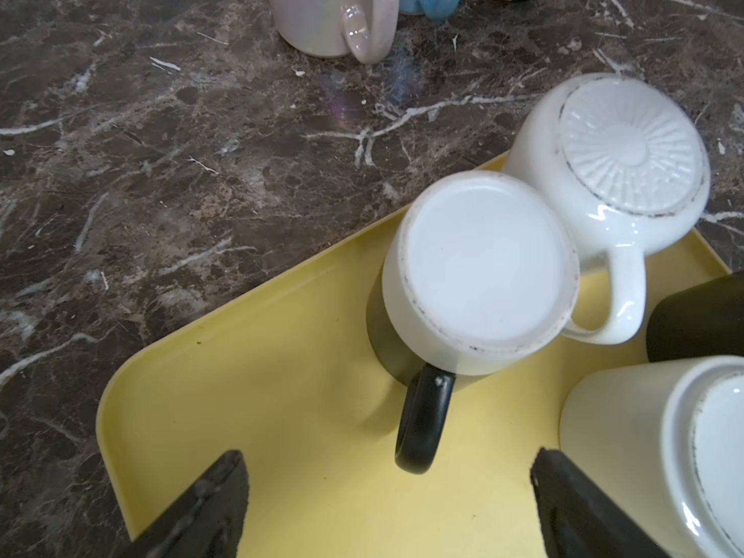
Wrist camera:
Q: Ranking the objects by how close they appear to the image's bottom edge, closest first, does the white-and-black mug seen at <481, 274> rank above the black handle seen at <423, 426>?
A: no
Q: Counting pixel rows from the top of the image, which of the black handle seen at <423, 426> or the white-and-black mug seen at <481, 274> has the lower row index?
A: the white-and-black mug
